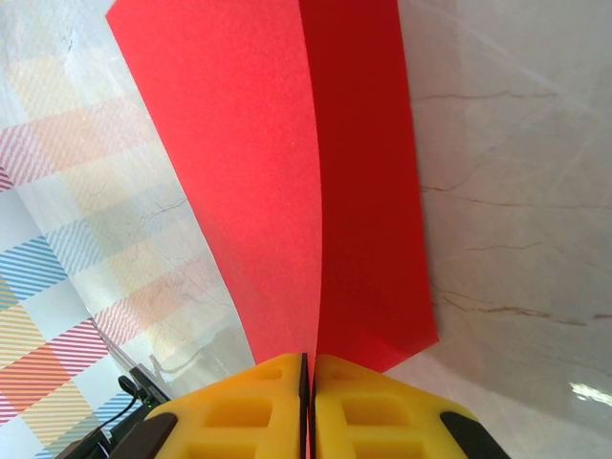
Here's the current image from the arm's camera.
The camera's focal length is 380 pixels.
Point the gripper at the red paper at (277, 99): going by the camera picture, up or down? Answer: Go up to aim at the red paper at (277, 99).
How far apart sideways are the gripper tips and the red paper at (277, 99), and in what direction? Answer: 0.7 centimeters left, approximately.
